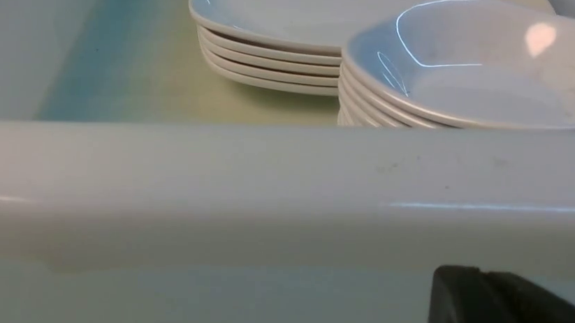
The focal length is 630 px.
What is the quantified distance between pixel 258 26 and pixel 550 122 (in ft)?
0.646

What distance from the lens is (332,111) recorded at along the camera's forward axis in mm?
414

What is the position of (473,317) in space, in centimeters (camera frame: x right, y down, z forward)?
(2.7, 2.3, 9.7)

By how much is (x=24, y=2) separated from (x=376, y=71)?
0.747ft

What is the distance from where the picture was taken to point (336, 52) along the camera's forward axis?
1.232 feet

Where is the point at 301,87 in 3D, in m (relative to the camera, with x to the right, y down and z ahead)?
(0.009, -0.046, 0.389)

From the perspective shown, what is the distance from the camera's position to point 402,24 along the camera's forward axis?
0.327 m

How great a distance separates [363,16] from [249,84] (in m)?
0.102

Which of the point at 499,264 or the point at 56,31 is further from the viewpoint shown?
the point at 56,31

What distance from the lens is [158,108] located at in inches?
16.23

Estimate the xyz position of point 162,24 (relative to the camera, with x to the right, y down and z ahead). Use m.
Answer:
(-0.103, -0.114, 0.512)

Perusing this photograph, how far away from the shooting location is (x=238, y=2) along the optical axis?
44.5cm

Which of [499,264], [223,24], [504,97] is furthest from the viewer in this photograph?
[223,24]

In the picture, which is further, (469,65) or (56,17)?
(56,17)

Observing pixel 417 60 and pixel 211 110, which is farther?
pixel 211 110

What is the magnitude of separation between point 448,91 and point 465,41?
34 mm

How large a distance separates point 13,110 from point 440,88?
0.797 ft

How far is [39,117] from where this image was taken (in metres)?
0.397

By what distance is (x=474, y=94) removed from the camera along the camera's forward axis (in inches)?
12.66

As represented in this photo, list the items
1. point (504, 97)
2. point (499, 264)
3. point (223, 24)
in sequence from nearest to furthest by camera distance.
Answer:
1. point (499, 264)
2. point (504, 97)
3. point (223, 24)

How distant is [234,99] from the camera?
1.382ft

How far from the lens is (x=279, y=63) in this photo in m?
0.382

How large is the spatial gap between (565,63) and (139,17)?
0.337m
